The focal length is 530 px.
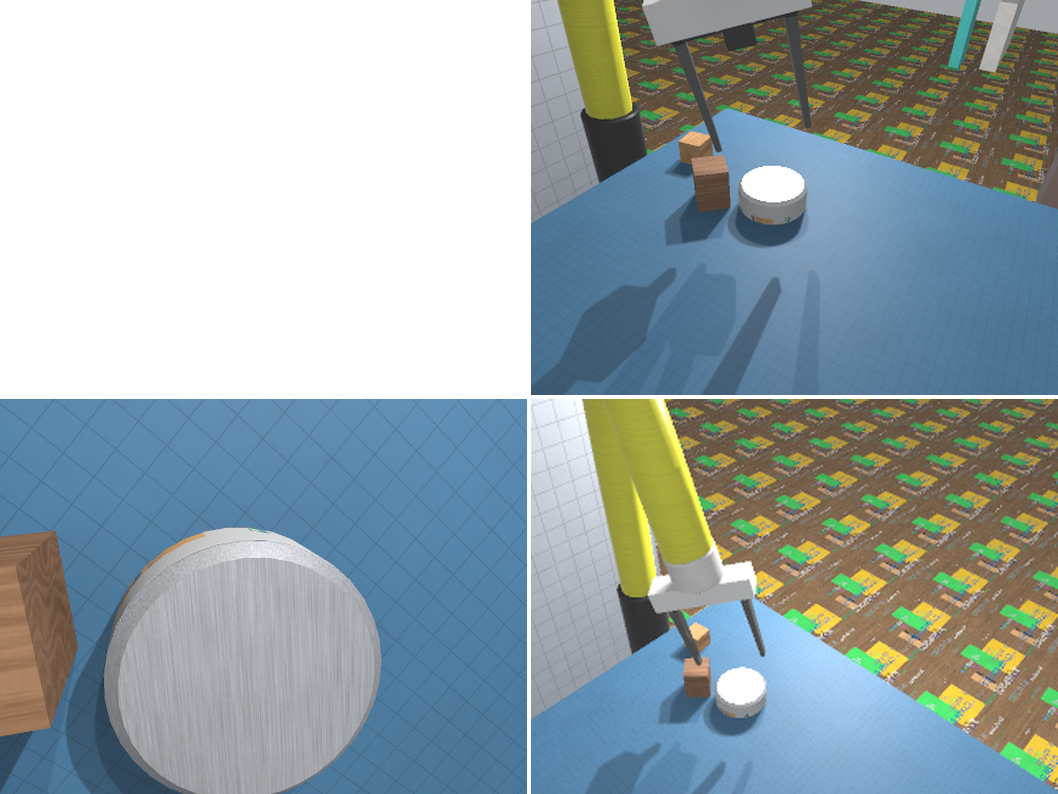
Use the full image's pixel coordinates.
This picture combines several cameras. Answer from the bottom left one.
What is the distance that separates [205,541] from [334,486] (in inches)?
2.08

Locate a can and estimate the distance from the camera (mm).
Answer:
[239, 665], 153 mm

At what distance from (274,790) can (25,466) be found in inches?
4.97

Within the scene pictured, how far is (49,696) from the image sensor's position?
0.130 m

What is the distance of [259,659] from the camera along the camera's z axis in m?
0.154

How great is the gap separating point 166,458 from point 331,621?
0.073 m

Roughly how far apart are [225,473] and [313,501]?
3.2 centimetres

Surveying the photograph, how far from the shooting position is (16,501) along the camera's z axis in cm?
16.2

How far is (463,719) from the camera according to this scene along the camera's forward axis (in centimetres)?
21.9

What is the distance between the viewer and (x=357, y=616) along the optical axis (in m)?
0.157

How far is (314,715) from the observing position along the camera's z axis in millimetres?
163

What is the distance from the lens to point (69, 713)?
0.601 feet

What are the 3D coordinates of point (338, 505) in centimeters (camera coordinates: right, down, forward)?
(2.6, -3.2, 18.3)

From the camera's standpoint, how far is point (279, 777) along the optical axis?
0.166 meters

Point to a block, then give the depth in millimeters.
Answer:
[0,637], 119 millimeters

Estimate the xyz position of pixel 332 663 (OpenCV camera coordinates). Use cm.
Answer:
(2.1, 2.0, 16.0)
